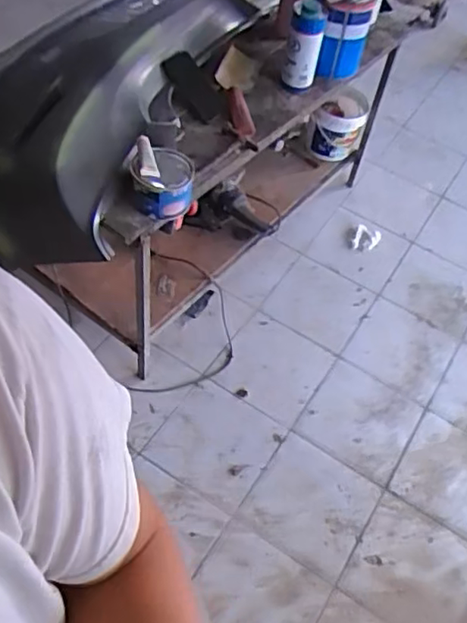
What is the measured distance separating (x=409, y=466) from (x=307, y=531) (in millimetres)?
352

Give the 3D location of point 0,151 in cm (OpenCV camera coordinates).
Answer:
(-50.2, -34.3, 131.8)

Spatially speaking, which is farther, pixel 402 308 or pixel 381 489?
pixel 402 308

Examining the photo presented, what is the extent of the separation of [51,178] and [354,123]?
1.191 metres

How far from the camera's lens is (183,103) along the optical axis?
1.550 m

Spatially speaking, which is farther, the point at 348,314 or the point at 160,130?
the point at 348,314

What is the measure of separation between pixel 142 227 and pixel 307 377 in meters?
0.747

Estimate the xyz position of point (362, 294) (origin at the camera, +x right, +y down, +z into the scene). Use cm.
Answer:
(42.8, -5.6, 201.4)

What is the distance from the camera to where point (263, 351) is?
1.840 meters

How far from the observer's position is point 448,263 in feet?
6.966

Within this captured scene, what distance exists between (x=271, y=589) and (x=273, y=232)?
1079 millimetres

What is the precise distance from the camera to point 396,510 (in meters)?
1.579

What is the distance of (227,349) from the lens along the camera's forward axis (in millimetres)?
1844

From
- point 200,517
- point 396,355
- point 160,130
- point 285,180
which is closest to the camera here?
point 160,130

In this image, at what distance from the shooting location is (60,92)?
4.805ft

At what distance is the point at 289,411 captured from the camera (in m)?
1.713

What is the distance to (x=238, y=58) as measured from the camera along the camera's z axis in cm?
168.5

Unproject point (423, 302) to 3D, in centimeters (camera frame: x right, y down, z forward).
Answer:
(63.2, -2.8, 201.0)

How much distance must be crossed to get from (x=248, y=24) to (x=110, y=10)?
377 millimetres

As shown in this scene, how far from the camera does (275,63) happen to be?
1742mm

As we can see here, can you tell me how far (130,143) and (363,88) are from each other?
101.0 centimetres

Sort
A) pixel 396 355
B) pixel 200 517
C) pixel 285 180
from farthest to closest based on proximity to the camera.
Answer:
pixel 285 180 → pixel 396 355 → pixel 200 517

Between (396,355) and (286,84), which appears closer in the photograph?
(286,84)
